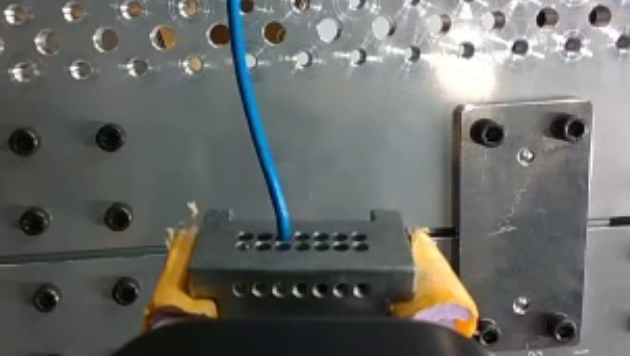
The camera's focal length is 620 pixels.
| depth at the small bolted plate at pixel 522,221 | 24.7 centimeters |
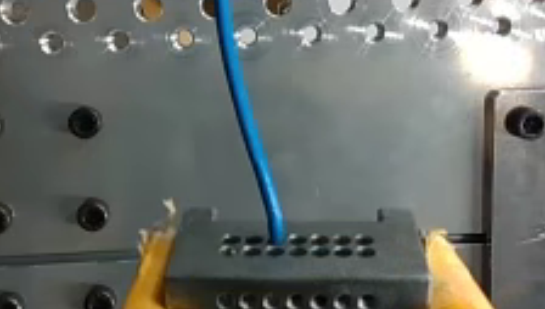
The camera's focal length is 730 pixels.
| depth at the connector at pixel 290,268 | 11.2 centimeters |
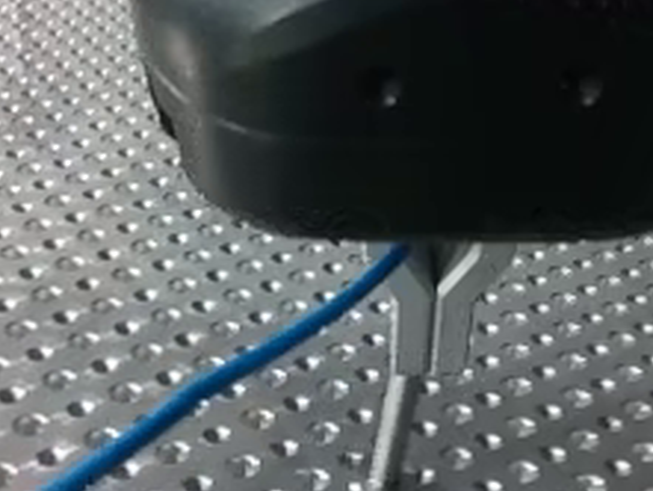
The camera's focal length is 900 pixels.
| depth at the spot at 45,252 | 32.7 centimeters |
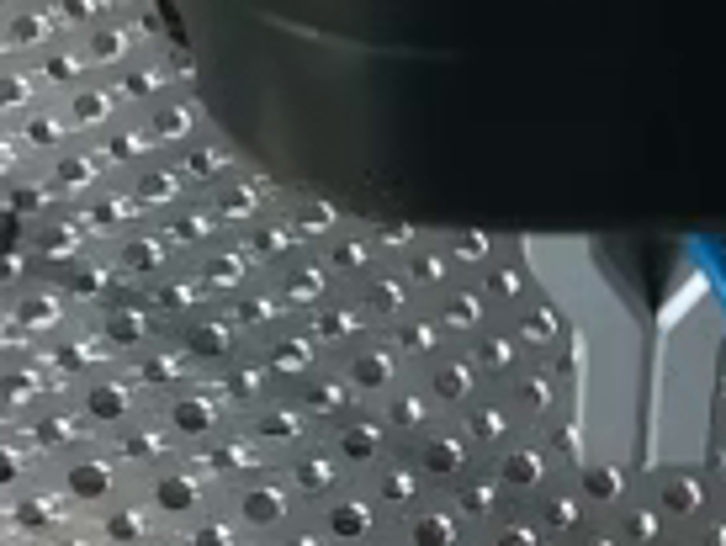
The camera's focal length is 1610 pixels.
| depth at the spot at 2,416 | 38.3 centimeters |
